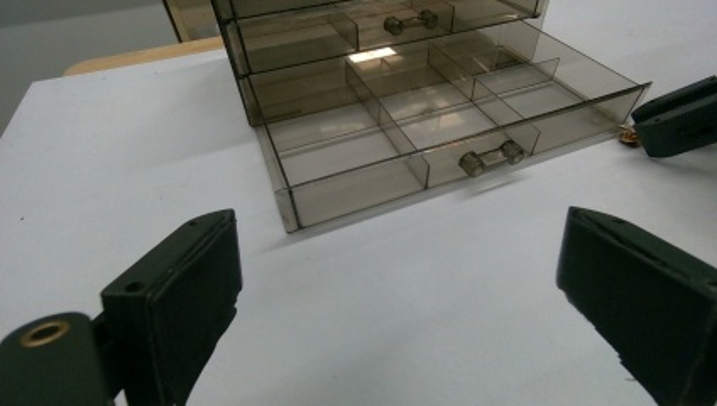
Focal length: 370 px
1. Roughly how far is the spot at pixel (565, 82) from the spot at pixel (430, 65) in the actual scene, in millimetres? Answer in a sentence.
The distance from the spot at pixel (565, 82) to the spot at pixel (430, 65) is 107 millimetres.
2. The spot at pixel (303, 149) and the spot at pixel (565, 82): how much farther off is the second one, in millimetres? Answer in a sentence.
From the viewpoint, the spot at pixel (565, 82) is farther than the spot at pixel (303, 149) by approximately 43 millimetres.
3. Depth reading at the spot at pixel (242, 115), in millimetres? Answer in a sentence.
The camera is separated from the spot at pixel (242, 115) by 271 millimetres.
